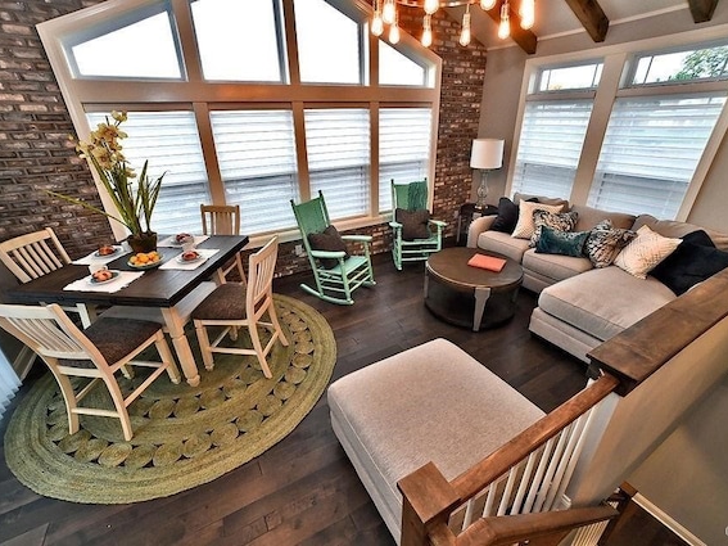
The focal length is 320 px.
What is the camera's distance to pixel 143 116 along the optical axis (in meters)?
2.75

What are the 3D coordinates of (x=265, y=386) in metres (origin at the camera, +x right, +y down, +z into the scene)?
(-0.70, 0.80, 2.26)

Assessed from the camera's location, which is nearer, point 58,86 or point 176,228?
point 58,86

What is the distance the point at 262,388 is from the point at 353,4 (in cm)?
377

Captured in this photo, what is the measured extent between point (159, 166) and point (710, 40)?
4.76 meters

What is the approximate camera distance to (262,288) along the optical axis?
2.22 m

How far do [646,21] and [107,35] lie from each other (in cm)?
460

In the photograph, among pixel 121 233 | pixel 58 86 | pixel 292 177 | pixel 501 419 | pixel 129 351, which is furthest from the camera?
pixel 292 177

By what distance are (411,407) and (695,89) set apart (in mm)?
3553

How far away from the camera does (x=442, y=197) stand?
4.71m

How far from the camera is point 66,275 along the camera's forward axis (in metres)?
2.14

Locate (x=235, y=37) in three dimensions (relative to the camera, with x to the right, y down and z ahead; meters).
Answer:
(-1.18, -2.17, 2.94)

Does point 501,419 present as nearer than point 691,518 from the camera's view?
Yes

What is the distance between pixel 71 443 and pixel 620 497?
3.35 meters

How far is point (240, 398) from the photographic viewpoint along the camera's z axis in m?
2.16

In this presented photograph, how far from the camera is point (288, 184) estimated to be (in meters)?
3.56

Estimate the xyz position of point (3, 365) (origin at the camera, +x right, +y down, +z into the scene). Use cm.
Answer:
(-247, 63, 218)

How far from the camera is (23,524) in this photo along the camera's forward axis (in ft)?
5.03

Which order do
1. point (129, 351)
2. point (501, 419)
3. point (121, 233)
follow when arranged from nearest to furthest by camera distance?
point (501, 419) → point (129, 351) → point (121, 233)

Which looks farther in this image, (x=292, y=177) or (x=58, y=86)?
(x=292, y=177)

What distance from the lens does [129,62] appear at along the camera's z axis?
265cm

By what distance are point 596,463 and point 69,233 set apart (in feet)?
12.5

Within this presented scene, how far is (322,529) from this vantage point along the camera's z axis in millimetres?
1490
